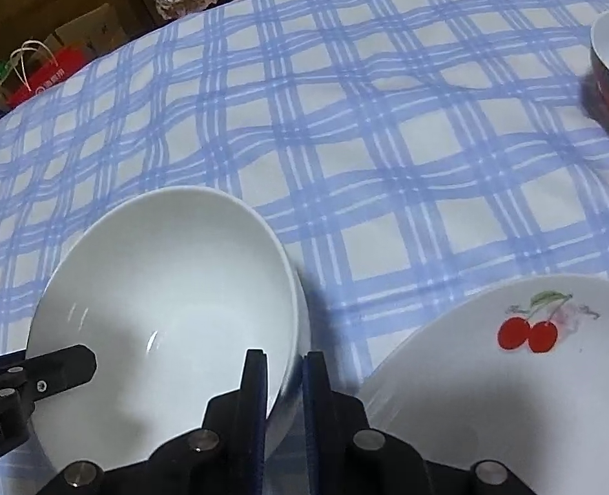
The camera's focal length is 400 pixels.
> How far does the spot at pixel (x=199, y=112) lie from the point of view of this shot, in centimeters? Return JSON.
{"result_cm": 27}
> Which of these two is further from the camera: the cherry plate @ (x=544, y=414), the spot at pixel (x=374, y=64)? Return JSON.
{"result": "spot at pixel (x=374, y=64)"}
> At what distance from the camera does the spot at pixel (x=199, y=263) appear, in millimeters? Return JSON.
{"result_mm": 174}
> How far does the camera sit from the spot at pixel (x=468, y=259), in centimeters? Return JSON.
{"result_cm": 18}
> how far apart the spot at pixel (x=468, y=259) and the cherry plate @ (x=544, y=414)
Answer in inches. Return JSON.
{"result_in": 3}
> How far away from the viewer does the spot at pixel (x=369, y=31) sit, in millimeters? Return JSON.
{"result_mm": 281}
